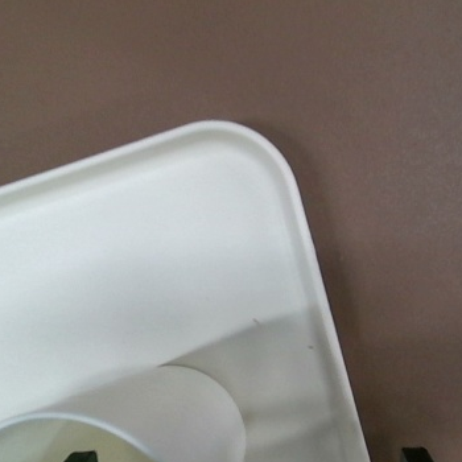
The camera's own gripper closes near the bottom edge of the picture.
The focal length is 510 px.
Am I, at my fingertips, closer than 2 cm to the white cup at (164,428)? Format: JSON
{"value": false}

